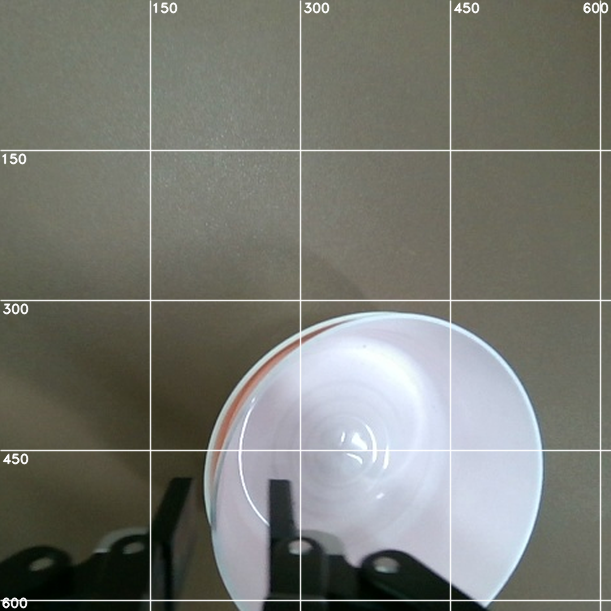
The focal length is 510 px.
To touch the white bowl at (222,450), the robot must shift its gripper 0.005 m left, 0.009 m up and 0.030 m forward.
